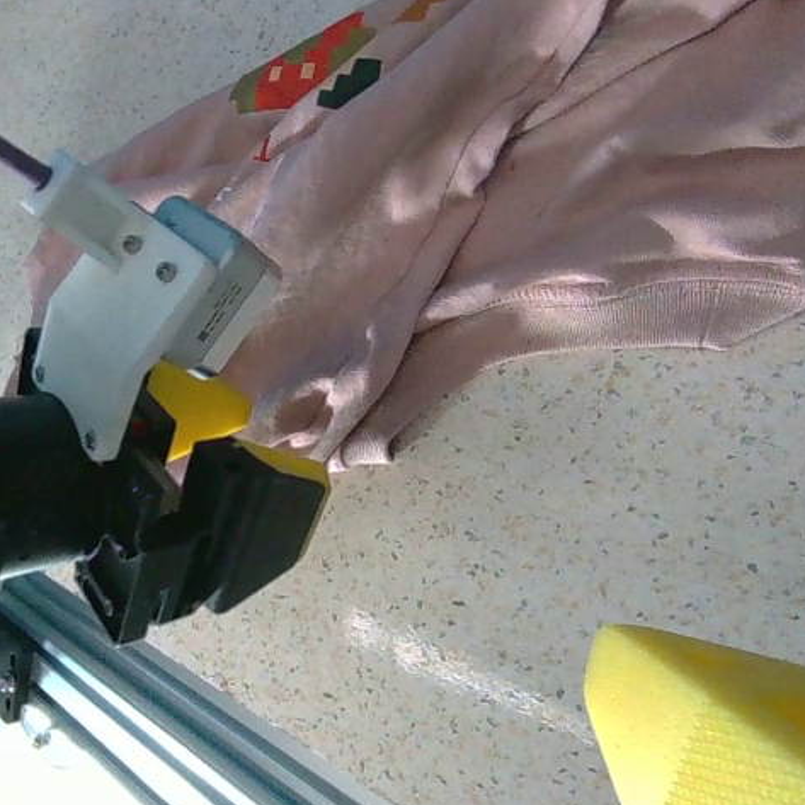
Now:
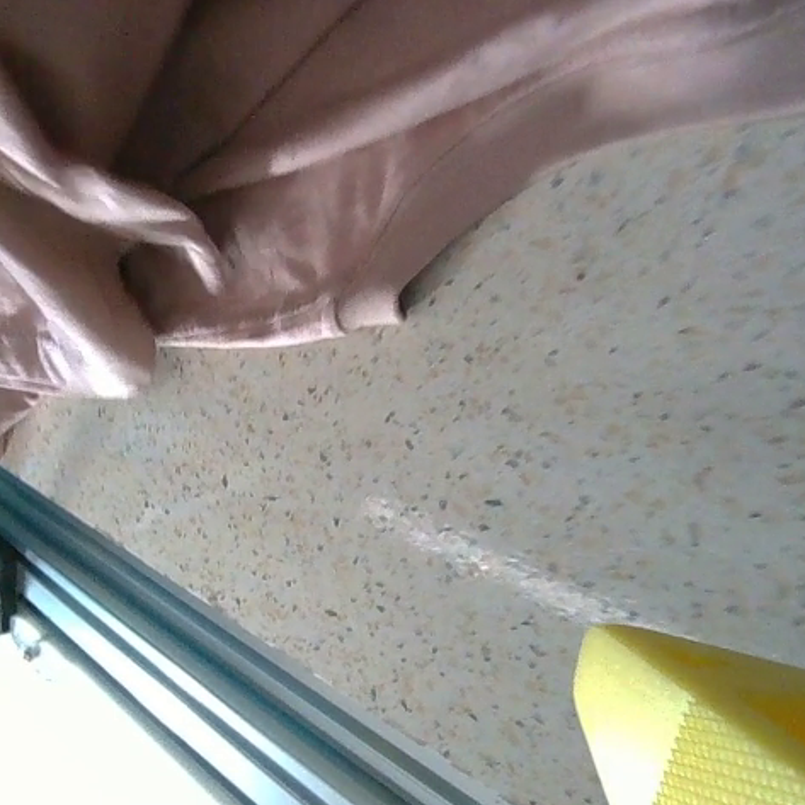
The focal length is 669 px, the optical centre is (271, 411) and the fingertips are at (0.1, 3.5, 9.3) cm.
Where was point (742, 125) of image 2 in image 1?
[616, 350]
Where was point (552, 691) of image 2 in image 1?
[505, 756]
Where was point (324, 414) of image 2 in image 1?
[327, 529]
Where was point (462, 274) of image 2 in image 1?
[434, 430]
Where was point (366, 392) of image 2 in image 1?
[362, 513]
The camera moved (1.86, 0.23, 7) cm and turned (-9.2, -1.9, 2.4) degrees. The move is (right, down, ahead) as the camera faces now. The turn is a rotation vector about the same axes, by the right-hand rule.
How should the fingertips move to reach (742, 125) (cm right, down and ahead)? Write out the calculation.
In image 1: (616, 350)
Lens distortion: small
With the camera's turn undone = (616, 350) rotated by (9.2, 1.9, -2.4) degrees = (650, 221)
Shift in y = 221 - 125 = 96 px
Pixels from centre = 221 - 411 = -190 px
Depth = (focal length * move down - pixels from centre * move ahead) / shift = (669 * 0.23 - (-190) * 7) / 96 = (153.87 - (-1330)) / 96 = 1483.87 / 96 = 15.5 cm
Right of the camera ~ 11.1 cm
Down from the camera ~ -6.7 cm
From the fingertips = (right, down, depth) - fingertips = (11.1, -6.7, 15.5) - (0.1, 3.5, 9.3) = (11.0, -10.2, 6.2) cm
Would closing now pinch that exact spot? no
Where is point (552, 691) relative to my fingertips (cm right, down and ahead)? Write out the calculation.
In image 1: (505, 756)
Lens distortion: small
With the camera's turn undone = (505, 756) rotated by (9.2, 1.9, -2.4) degrees = (526, 623)
Shift in y = 623 - 691 = -68 px
Pixels from centre = 623 - 411 = 212 px
Depth = (focal length * move down - pixels from centre * move ahead) / shift = (669 * 0.23 - 212 * 7) / (-68) = (153.87 - 1484) / (-68) = -1330.13 / (-68) = 19.6 cm
Right of the camera = (x - centre x) * depth / focal length = (552 - 271) * 19.6 / 669 = 8.2 cm
Down from the camera = (y - centre y) * depth / focal length = (691 - 411) * 19.6 / 669 = 8.2 cm
From the fingertips = (right, down, depth) - fingertips = (8.2, 8.2, 19.6) - (0.1, 3.5, 9.3) = (8.1, 4.7, 10.3) cm
Would closing now pinch that exact spot? no
